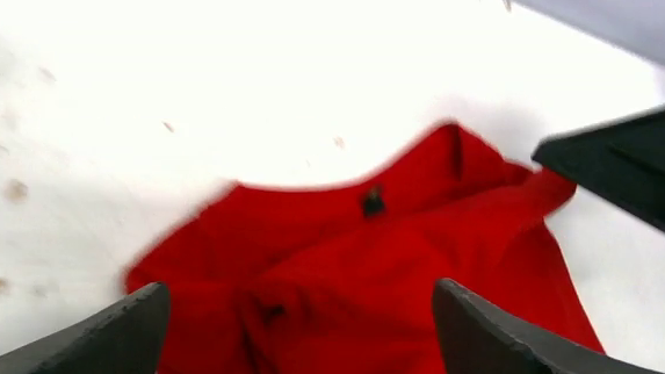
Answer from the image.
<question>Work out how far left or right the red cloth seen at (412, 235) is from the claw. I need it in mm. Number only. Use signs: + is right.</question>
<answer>51</answer>
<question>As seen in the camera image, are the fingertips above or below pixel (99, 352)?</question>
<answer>above</answer>
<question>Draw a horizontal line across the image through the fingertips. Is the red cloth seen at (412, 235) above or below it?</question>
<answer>above</answer>
